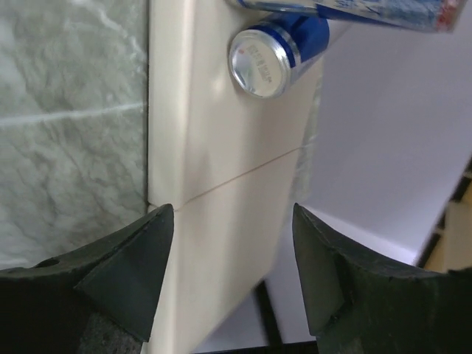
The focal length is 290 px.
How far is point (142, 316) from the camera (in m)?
0.10
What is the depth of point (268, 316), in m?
0.44
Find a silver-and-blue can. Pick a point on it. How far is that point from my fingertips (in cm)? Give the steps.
Where the fingertips would meet: at (231, 211), depth ≈ 14.9 cm
Silver-and-blue can: at (273, 51), depth ≈ 19.0 cm
Forward = object depth − fingertip depth = 19.0 − 14.9 = 4.1 cm
Right of the fingertips ≈ 2.6 cm
Down from the fingertips ≈ -10.0 cm
Distance = √(forward² + right² + down²) = √(4.1² + 2.6² + (-10.0)²) = 11.1 cm
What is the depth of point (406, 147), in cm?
47.8
